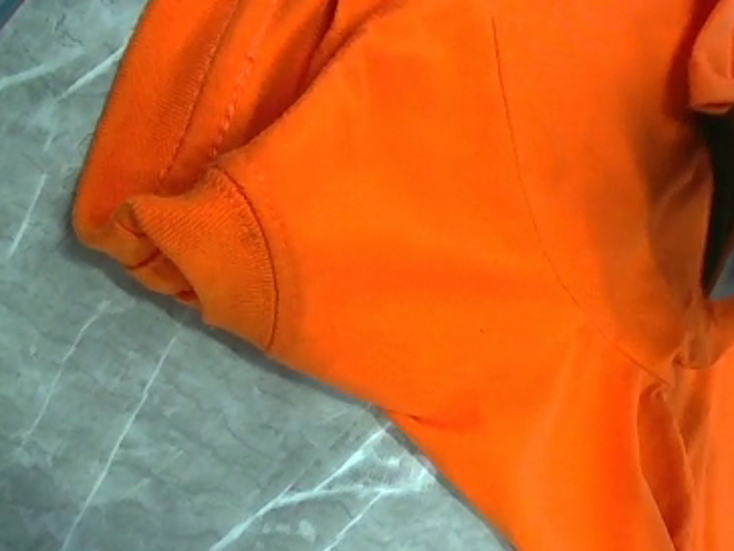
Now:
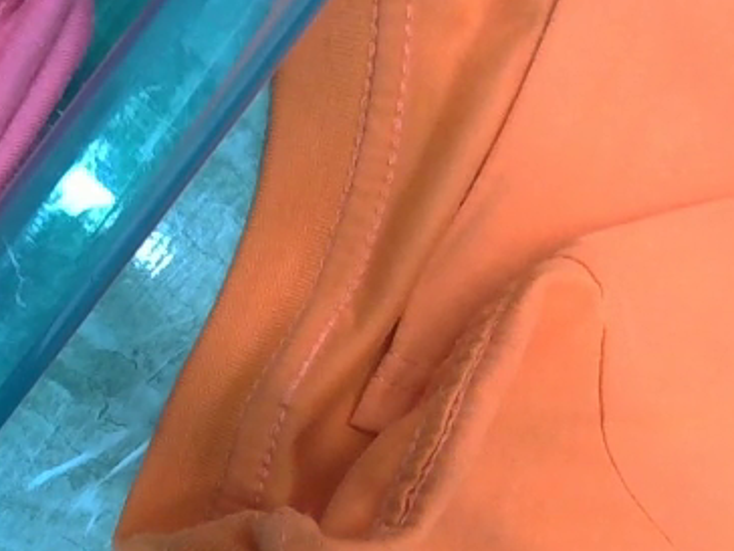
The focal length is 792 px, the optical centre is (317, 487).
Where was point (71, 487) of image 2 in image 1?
[29, 100]
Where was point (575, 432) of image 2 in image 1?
[456, 112]
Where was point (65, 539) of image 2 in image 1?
[23, 156]
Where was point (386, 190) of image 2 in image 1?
out of view
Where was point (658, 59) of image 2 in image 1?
out of view
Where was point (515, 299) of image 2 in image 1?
out of view
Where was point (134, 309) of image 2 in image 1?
out of view
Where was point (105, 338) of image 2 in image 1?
out of view
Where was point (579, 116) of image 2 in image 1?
out of view
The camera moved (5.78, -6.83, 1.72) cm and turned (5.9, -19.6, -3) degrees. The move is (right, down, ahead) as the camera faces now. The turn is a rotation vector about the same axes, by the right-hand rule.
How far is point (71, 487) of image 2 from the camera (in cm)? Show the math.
Match in image 1: (29, 100)
Lens distortion: small
Without the rotation = (29, 100) rotated by (-5.9, 19.6, 3) degrees = (334, 209)
Parallax in y = 209 - 487 = -278 px
Pixels from centre = 209 - 487 = -278 px
Depth = (focal length * move down - pixels from centre * move ahead) / parallax = (792 * (-6.83) - (-278) * 1.72) / (-278) = (-5409.36 - (-478.16)) / (-278) = -4931.2 / (-278) = 17.7 cm
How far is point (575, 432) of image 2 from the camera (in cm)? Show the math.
Match in image 1: (456, 112)
Lens distortion: small
Without the rotation = (456, 112) rotated by (-5.9, 19.6, 3) degrees = (772, 182)
Parallax in y = 182 - 432 = -250 px
Pixels from centre = 182 - 487 = -305 px
Depth = (focal length * move down - pixels from centre * move ahead) / parallax = (792 * (-6.83) - (-305) * 1.72) / (-250) = (-5409.36 - (-524.6)) / (-250) = -4884.76 / (-250) = 19.5 cm
